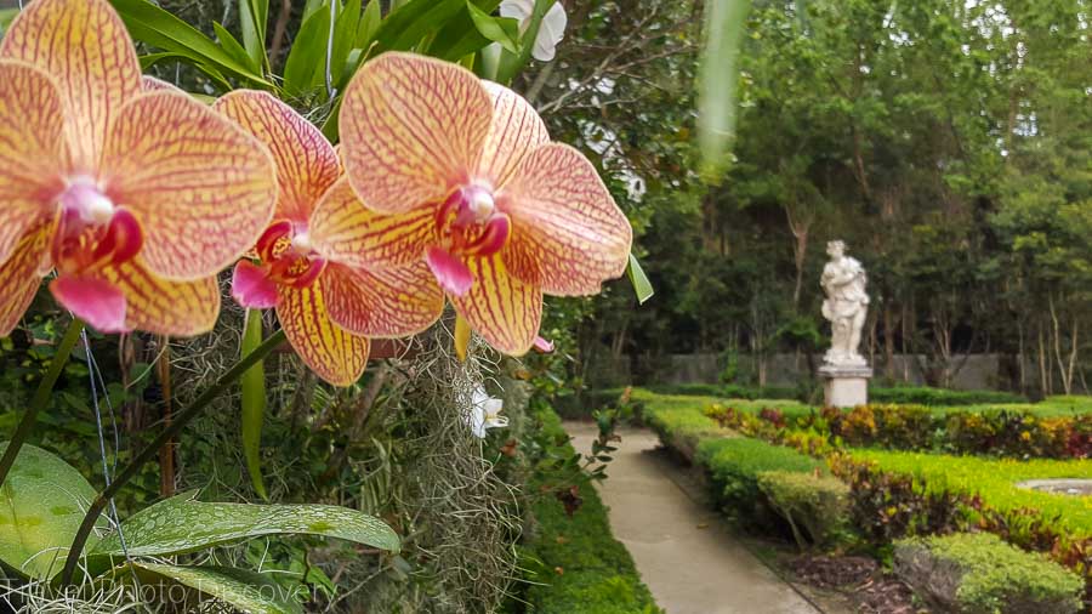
Find the depth of the green stem at (158, 444).
=> Approximately 43 cm.
I need the width of the orchid petal at (187, 183).
=> Approximately 5 cm.
The orchid flower at (470, 197), length end to end?
=> Approximately 9 cm.
depth from camera for the green leaf at (237, 527)
=> Approximately 48 cm.
